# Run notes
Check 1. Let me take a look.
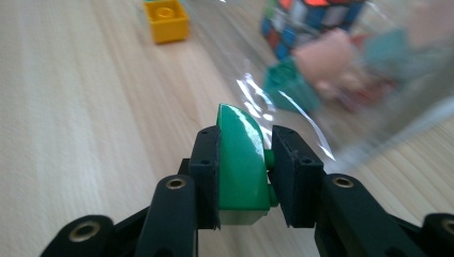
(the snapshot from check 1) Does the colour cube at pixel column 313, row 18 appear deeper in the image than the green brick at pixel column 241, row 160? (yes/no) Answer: yes
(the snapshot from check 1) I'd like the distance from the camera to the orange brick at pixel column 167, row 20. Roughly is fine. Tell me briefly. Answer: Close to 7 inches.
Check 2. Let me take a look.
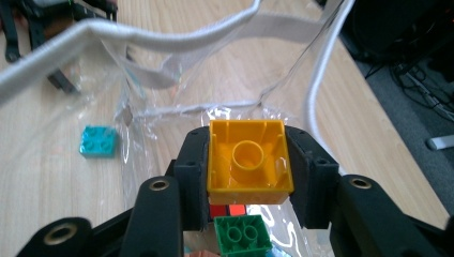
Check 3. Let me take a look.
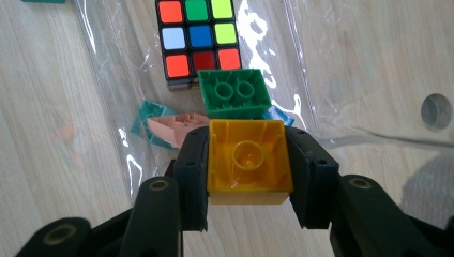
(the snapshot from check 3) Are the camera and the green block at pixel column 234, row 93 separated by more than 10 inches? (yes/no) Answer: no
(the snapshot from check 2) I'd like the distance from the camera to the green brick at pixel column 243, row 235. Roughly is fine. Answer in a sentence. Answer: The depth is 8 inches.
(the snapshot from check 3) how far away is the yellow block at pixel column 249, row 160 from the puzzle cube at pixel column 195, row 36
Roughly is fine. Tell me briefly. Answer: About 4 inches, straight-line.
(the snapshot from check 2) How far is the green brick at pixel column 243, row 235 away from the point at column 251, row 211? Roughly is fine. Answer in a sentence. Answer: I get 3 inches.
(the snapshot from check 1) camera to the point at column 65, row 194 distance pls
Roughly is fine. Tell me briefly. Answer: 5 inches.
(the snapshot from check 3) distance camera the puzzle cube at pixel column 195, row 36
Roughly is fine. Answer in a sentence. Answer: It's 6 inches away.
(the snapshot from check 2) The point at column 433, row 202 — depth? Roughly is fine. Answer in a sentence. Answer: I'd estimate 14 inches.
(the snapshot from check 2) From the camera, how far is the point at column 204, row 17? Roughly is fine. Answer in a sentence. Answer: It's about 16 inches away.
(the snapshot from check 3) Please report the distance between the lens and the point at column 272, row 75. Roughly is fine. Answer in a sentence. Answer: Its depth is about 9 inches.
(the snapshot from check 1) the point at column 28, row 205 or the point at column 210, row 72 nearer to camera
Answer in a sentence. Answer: The point at column 28, row 205 is closer.
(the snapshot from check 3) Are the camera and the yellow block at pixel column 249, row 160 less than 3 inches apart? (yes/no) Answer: no
